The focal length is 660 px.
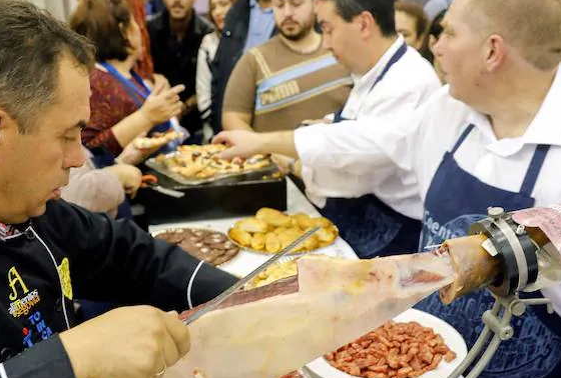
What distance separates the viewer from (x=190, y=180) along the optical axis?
10.1 feet

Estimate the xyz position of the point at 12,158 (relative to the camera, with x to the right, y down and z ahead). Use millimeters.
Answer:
(-478, -53, 1215)

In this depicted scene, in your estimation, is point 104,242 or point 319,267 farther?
point 104,242

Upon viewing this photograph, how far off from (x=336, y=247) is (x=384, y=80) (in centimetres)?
80

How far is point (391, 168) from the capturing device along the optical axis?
2761mm

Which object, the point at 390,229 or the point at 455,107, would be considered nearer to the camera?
the point at 455,107

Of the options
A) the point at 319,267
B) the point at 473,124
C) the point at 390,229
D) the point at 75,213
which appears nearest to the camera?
the point at 319,267

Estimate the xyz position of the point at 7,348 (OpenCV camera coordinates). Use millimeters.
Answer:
(-523, 307, 1282)

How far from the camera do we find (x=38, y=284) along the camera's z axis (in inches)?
56.1

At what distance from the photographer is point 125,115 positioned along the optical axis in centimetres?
350

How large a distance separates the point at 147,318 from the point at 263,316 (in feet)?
0.71

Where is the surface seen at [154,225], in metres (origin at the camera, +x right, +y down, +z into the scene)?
(-0.56, 0.17, 3.01)

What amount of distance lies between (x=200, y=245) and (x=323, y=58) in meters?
1.81

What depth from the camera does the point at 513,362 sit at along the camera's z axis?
1.88 m

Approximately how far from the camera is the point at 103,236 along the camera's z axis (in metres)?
1.78

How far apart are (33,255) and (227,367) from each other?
502mm

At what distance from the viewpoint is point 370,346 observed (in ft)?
5.67

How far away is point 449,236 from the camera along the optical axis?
6.33 feet

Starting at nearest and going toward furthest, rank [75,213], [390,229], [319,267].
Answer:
[319,267] < [75,213] < [390,229]

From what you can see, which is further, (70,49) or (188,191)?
(188,191)

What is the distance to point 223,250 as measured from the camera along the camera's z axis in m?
2.62

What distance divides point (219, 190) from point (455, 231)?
4.42ft

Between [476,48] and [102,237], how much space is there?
3.90 feet
